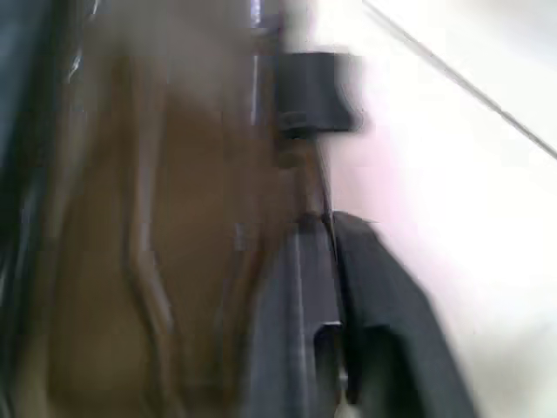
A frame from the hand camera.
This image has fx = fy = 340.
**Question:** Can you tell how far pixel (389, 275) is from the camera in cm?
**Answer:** 6.7 centimeters.

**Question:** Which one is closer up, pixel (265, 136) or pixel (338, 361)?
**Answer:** Pixel (338, 361).

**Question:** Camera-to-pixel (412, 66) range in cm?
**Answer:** 14.5 centimeters.

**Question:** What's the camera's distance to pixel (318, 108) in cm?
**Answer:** 10.6 centimeters.

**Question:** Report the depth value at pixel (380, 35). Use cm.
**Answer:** 15.0 centimeters.

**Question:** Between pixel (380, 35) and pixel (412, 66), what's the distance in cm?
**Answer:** 2.1 centimeters.

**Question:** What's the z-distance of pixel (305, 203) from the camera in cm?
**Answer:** 9.8 centimeters.

